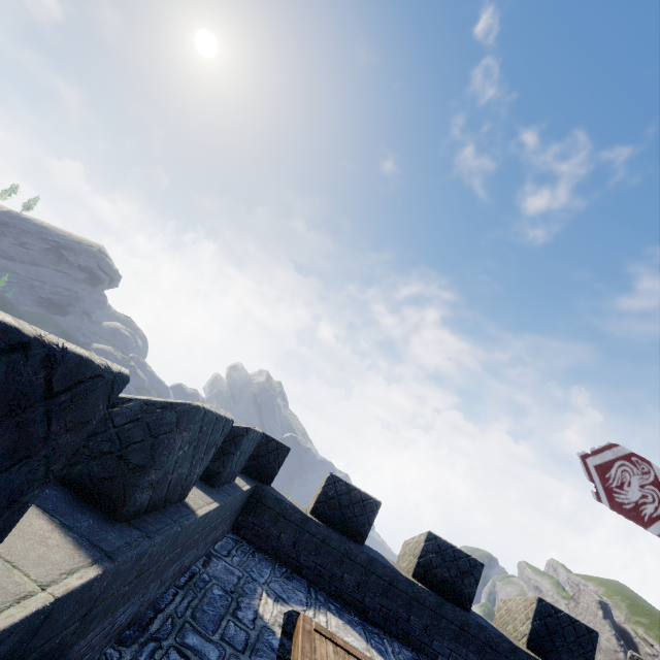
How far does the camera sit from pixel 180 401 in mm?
2771

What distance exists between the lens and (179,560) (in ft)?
11.9

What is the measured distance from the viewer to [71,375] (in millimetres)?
1273

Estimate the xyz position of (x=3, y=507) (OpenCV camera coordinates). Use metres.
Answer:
(-1.27, 0.69, 1.29)

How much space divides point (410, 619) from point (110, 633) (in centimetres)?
614

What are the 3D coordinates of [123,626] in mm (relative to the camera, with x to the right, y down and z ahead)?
(-1762, 2527, 2812)

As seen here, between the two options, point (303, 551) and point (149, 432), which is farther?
point (303, 551)

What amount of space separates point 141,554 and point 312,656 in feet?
11.2

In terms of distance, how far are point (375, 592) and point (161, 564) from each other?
5.46 meters

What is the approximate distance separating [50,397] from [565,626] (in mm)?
10073

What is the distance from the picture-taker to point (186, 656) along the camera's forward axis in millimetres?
3115

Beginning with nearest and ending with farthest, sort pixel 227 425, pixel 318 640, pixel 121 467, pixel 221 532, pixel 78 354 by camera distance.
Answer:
pixel 78 354, pixel 121 467, pixel 227 425, pixel 318 640, pixel 221 532

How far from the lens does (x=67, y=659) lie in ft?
6.56

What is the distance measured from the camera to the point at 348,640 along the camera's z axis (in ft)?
17.2

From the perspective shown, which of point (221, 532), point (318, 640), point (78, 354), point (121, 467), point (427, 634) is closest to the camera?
point (78, 354)

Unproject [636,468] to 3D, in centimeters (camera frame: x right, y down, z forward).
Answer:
(672, 304, 723)

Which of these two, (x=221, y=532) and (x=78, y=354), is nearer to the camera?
(x=78, y=354)

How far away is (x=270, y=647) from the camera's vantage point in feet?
13.0

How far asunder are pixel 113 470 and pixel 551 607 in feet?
29.7

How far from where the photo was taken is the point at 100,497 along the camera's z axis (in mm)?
2465

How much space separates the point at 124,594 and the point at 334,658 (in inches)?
147

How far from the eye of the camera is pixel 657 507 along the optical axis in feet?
23.0

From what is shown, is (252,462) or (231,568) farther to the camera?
(252,462)
